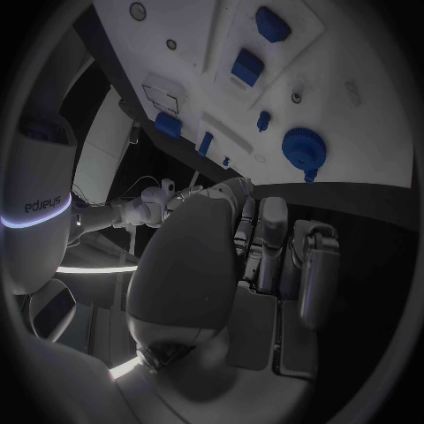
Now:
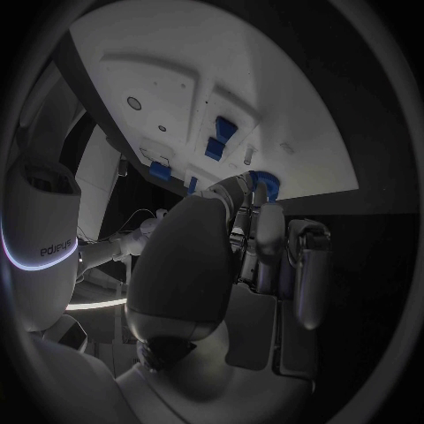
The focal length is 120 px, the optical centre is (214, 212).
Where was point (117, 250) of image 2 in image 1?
[118, 217]
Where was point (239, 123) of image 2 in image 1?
[295, 22]
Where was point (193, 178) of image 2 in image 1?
[208, 135]
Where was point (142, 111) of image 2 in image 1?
[147, 21]
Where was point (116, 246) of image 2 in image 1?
[116, 212]
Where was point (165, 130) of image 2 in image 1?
[175, 46]
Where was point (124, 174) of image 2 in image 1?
[135, 141]
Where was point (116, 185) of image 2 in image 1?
[126, 152]
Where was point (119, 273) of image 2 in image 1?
[122, 241]
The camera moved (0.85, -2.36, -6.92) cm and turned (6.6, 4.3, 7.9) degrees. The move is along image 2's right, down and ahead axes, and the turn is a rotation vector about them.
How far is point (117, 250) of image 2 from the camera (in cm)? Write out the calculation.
Match in image 1: (118, 217)
Lens distortion: too large to triangulate
Estimated depth: about 48.6 cm
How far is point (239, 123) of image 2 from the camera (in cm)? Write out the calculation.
Match in image 1: (295, 22)
Lens distortion: too large to triangulate
Estimated depth: about 10.7 cm
